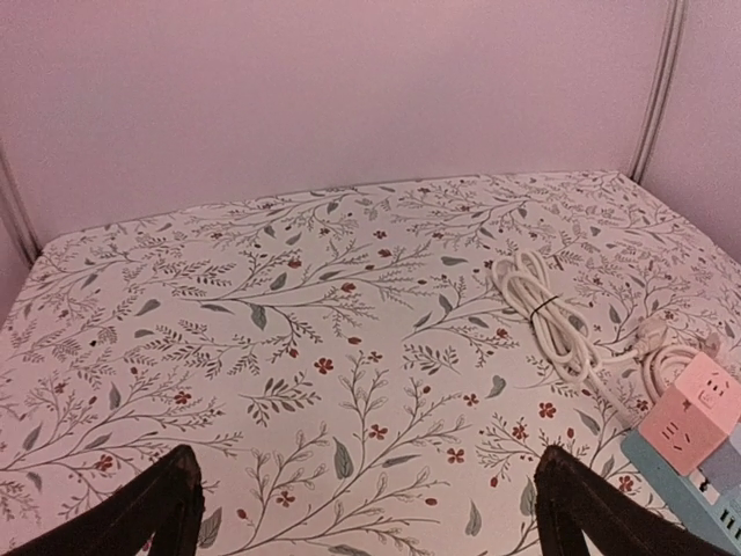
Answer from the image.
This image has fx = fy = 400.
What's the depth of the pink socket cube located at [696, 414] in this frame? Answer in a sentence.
The pink socket cube located at [696, 414] is at a depth of 0.191 m.
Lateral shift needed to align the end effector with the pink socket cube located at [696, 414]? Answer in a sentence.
The side offset from the fingertips to the pink socket cube located at [696, 414] works out to 0.222 m right.
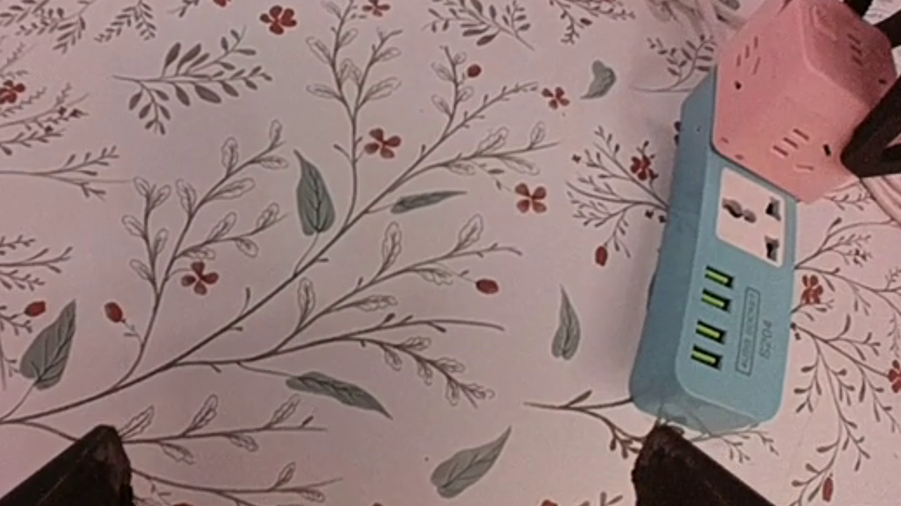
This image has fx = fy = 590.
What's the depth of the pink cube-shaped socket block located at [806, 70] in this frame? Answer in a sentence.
The pink cube-shaped socket block located at [806, 70] is at a depth of 0.164 m.
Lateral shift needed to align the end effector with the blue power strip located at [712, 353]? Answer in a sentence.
The side offset from the fingertips to the blue power strip located at [712, 353] works out to 0.110 m right.
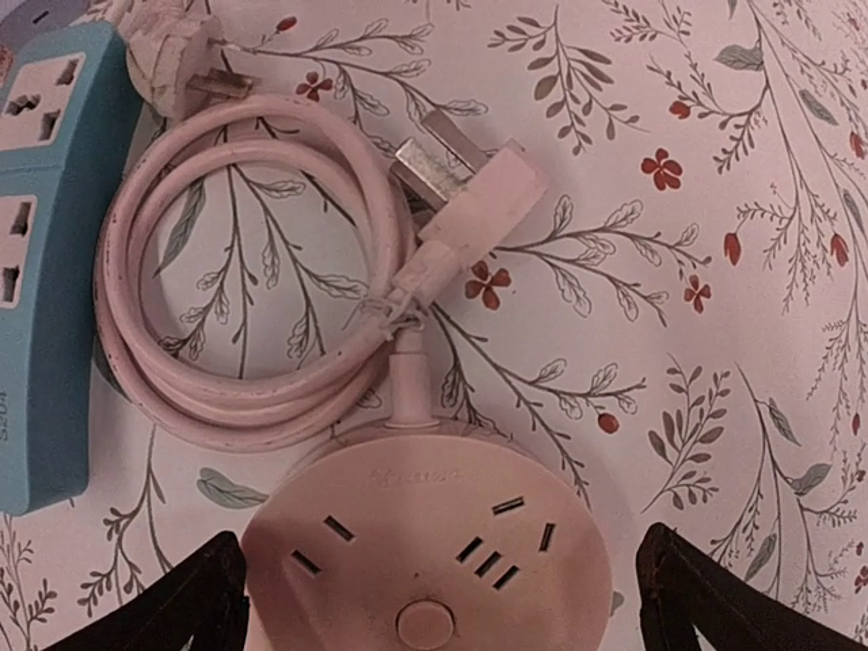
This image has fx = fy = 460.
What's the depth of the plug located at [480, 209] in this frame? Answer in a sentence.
The plug located at [480, 209] is at a depth of 0.104 m.
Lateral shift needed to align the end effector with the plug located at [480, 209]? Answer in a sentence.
The side offset from the fingertips to the plug located at [480, 209] works out to 0.009 m right.
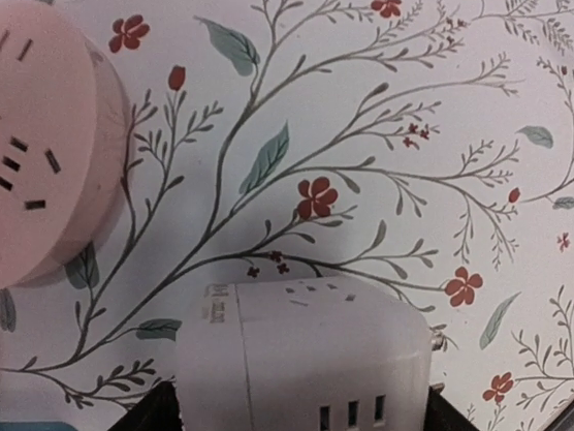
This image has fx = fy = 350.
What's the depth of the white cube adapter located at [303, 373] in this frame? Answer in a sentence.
The white cube adapter located at [303, 373] is at a depth of 0.067 m.
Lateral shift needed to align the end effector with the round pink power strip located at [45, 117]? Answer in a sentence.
The side offset from the fingertips to the round pink power strip located at [45, 117] works out to 0.072 m left.
